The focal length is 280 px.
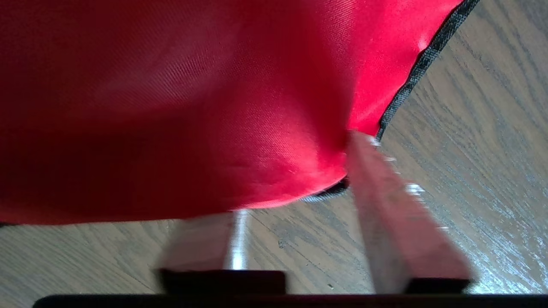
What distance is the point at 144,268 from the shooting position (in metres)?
0.207

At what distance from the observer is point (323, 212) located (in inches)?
7.03

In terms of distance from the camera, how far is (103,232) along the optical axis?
0.651 feet

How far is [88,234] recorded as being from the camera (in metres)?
0.200
